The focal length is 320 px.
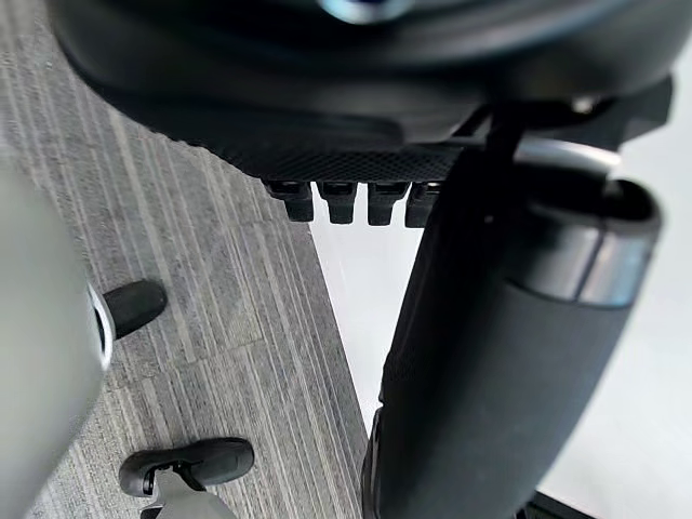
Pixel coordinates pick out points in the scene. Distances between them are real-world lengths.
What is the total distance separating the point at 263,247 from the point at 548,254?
23.85 inches

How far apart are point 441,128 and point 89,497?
0.684 m

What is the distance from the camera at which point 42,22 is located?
475 mm

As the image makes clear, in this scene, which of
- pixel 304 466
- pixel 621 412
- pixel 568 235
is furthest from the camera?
pixel 304 466

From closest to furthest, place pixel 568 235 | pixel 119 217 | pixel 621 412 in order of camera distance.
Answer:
1. pixel 568 235
2. pixel 621 412
3. pixel 119 217

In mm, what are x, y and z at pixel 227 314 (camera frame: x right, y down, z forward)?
(-235, 70, 568)

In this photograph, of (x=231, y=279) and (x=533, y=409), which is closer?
(x=533, y=409)

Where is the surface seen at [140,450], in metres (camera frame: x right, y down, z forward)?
(-0.344, 0.274, 0.497)

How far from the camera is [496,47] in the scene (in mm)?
39

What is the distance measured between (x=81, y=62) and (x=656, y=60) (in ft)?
0.265

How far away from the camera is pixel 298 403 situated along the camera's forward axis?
0.611 meters

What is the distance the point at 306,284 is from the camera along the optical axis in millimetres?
638

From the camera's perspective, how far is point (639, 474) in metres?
0.242

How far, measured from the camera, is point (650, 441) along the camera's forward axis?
23.1 cm

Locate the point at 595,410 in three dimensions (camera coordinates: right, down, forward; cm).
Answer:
(18.9, 11.0, 25.9)

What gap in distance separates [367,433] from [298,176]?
683mm

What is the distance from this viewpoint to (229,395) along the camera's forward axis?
55.9 cm

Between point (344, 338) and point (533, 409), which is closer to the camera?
point (533, 409)

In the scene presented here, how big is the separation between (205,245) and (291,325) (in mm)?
210

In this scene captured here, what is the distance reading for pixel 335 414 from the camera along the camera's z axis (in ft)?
2.107

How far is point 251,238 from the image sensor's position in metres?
0.596

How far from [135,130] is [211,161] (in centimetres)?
11.8

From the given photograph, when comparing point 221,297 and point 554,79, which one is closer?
point 554,79
